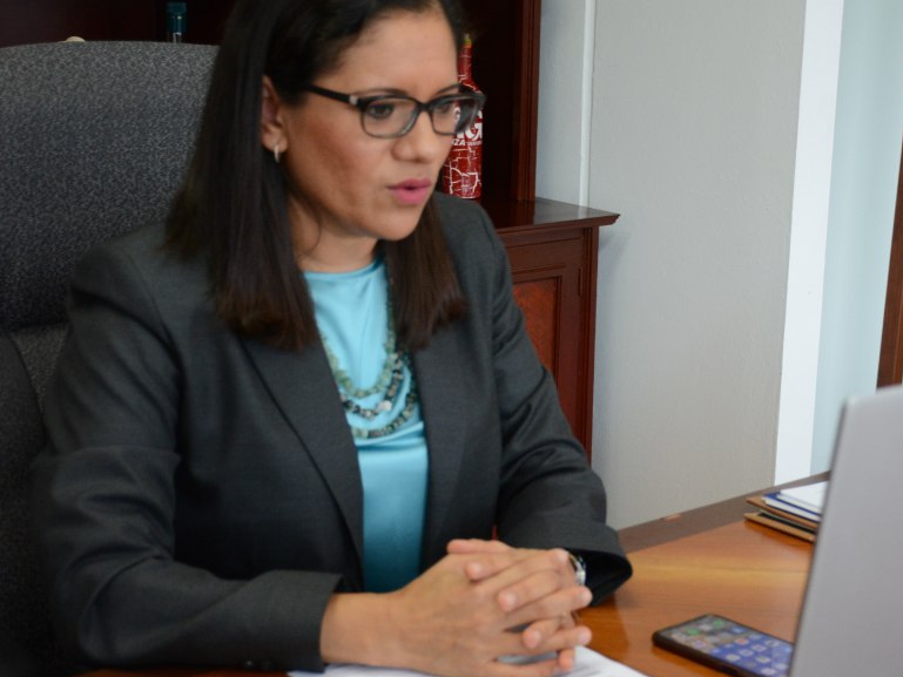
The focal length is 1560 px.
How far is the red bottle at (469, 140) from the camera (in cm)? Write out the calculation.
Edges: (466, 34), (462, 198)
Real span ≈ 29.5 cm
Span in pixels = √((466 - 462)² + (198 - 34)²) = 164 px
Depth = focal length · real span / span in pixels = 1560 · 29.5 / 164 = 280.6 cm
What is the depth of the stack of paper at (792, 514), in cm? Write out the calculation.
Edges: (746, 515), (822, 515)
Real span ≈ 7.6 cm
Span in pixels = 822 - 746 = 76 px
Depth = focal length · real span / span in pixels = 1560 · 7.6 / 76 = 156.0 cm
